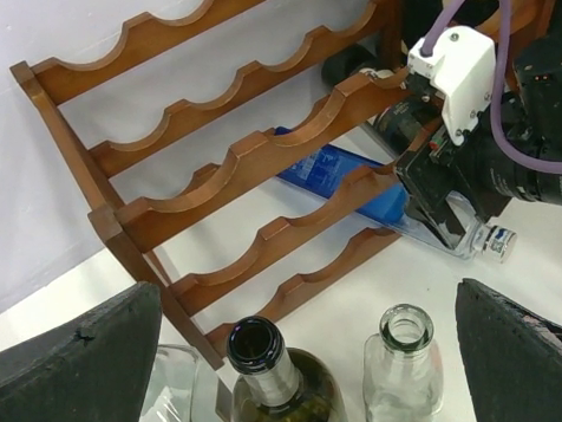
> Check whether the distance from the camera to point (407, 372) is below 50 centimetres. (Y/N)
Y
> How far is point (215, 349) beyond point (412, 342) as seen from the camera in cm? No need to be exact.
26
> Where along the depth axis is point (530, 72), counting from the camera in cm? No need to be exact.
29
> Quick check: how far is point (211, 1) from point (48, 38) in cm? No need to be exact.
16
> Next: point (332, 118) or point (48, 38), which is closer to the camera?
point (332, 118)
